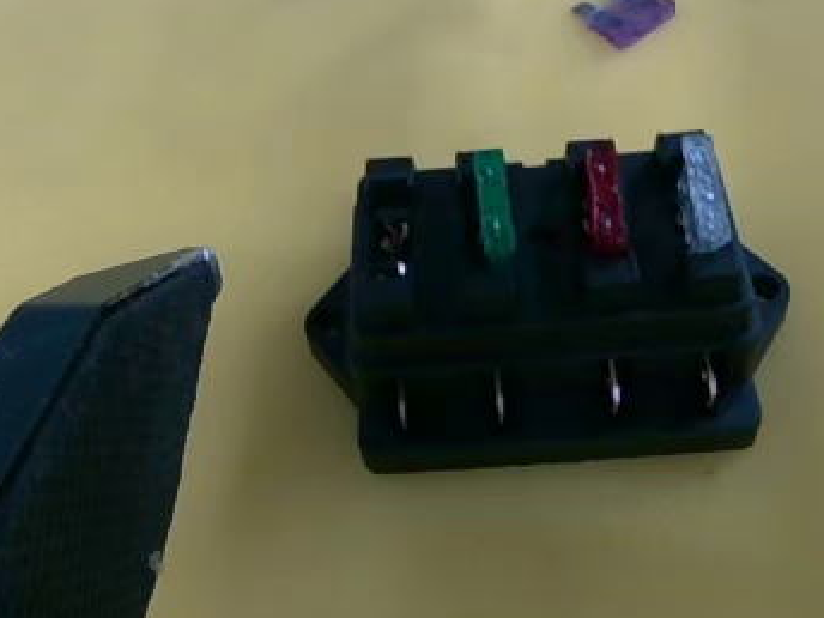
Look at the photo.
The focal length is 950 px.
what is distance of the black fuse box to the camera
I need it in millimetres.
140
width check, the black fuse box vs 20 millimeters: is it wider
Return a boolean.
true
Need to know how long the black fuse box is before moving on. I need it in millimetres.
83
